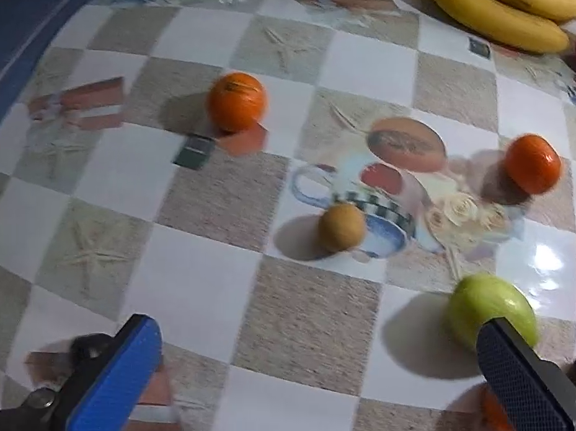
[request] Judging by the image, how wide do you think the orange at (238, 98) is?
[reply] 36 millimeters.
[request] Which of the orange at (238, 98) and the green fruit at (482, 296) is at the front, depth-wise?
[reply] The green fruit.
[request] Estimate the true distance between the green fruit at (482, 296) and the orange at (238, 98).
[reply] 169 millimeters.
